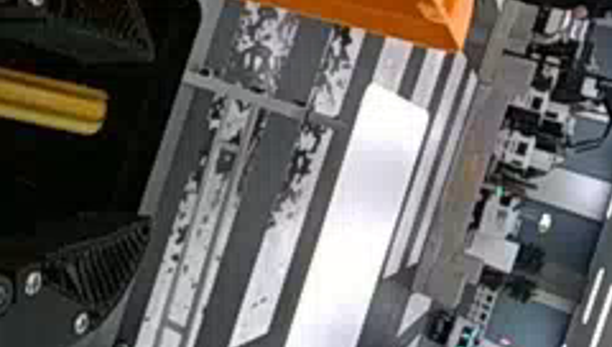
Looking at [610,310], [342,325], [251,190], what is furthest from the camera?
[610,310]

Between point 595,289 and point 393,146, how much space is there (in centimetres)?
1185.4

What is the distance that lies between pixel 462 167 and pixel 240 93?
584.3cm

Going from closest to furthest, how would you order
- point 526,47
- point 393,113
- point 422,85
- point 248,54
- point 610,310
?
1. point 393,113
2. point 248,54
3. point 422,85
4. point 526,47
5. point 610,310

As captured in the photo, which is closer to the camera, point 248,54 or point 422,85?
point 248,54

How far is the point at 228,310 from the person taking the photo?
2590mm

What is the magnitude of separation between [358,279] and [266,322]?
1673mm

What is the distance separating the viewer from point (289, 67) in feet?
7.723

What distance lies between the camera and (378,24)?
12.29 inches

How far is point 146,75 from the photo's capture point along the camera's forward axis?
377 mm

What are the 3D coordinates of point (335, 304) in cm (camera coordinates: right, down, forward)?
(7.4, 32.0, 137.5)

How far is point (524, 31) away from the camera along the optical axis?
6570 mm

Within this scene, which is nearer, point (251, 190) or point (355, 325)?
point (355, 325)

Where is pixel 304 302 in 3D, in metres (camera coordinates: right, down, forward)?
(-0.001, 0.270, 1.187)

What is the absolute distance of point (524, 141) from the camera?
28.661 ft

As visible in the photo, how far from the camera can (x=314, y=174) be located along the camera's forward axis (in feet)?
9.719

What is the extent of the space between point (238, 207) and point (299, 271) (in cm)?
96.7

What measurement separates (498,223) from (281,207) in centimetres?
733.0

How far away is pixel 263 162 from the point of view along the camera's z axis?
2434mm

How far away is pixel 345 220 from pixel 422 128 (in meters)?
0.492

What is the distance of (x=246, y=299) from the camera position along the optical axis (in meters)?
2.714

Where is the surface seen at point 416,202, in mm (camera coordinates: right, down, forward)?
(1081, 280, 5355)

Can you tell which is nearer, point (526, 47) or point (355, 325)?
point (355, 325)
